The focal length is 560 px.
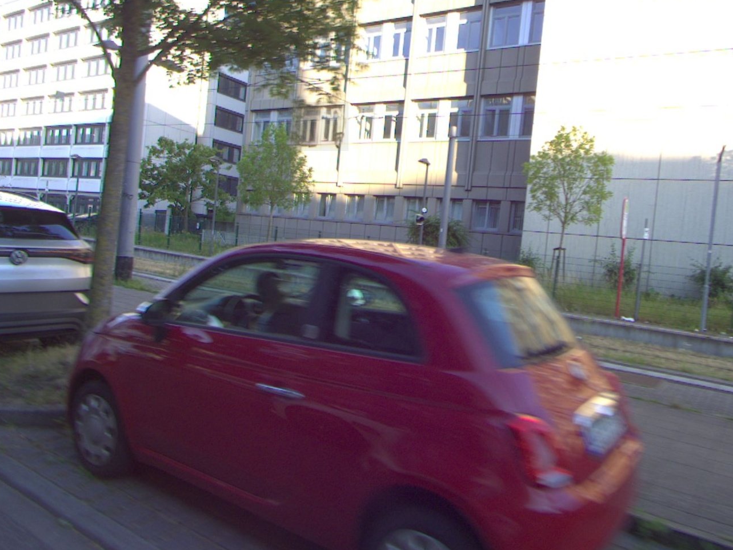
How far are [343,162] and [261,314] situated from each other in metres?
32.2

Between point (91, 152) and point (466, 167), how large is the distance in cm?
4183

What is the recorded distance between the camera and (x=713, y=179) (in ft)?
65.2

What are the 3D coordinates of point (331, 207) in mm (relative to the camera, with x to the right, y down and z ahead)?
(-2102, -4109, 35723)

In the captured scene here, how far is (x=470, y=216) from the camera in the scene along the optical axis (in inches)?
1152

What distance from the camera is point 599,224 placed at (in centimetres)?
2240

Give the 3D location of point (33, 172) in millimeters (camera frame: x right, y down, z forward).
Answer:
(-35177, -10540, 64128)

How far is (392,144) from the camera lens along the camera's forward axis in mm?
32570

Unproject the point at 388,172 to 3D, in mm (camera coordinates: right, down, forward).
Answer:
(1320, -5671, 32493)

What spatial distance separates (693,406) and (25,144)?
73.9 metres

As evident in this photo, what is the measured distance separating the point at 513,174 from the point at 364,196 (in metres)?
9.70

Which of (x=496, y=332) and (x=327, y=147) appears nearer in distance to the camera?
(x=496, y=332)

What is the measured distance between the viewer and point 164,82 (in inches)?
267

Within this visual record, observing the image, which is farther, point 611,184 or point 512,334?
point 611,184

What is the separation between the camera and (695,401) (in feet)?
19.7

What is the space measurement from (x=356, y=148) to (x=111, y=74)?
29.6 metres

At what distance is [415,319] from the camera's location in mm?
2234

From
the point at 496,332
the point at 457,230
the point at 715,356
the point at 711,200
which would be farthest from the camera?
the point at 457,230

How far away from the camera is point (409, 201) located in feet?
105

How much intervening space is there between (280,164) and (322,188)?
654cm

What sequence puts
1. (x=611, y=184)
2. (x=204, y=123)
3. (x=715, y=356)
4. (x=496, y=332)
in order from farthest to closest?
(x=204, y=123), (x=611, y=184), (x=715, y=356), (x=496, y=332)

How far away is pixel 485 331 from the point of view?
2259 mm

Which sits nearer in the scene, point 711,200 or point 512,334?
point 512,334
